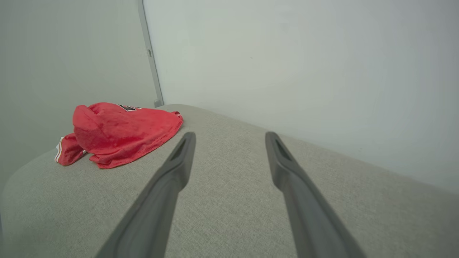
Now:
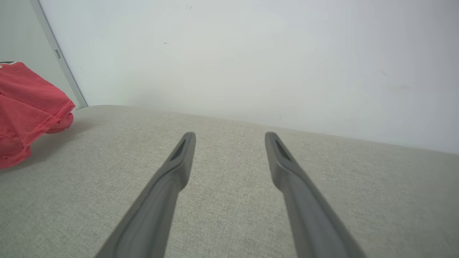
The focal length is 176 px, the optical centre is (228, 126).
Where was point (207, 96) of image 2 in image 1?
[281, 113]
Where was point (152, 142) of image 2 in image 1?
[240, 155]
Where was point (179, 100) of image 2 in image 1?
[250, 111]
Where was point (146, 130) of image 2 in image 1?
[231, 140]
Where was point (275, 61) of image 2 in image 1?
[368, 91]
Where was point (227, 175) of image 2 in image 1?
hidden
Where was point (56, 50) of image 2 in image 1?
[149, 50]
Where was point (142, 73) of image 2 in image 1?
[221, 81]
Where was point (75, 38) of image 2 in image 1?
[168, 43]
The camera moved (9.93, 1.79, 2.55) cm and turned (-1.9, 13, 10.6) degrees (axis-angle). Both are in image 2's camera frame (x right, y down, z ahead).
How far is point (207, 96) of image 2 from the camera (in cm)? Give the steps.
In image 1: (281, 113)
Lens distortion: small
Without the rotation = (281, 113) rotated by (1.9, -13, -10.6) degrees = (236, 102)
Disparity in x = 236 - 207 = 29 px
Pixels from centre = 236 - 228 = 8 px
Depth = (focal length * move right - pixels from centre * move ahead) / disparity = (176 * 9.93 - 8 * 2.55) / 29 = (1747.68 - 20.4) / 29 = 1727.28 / 29 = 59.6 cm
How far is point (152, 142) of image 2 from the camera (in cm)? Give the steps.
In image 1: (240, 155)
Lens distortion: small
Without the rotation = (240, 155) rotated by (1.9, -13, -10.6) degrees = (205, 150)
Disparity in x = 205 - 152 = 53 px
Pixels from centre = 205 - 228 = -23 px
Depth = (focal length * move right - pixels from centre * move ahead) / disparity = (176 * 9.93 - (-23) * 2.55) / 53 = (1747.68 - (-58.65)) / 53 = 1806.33 / 53 = 34.1 cm
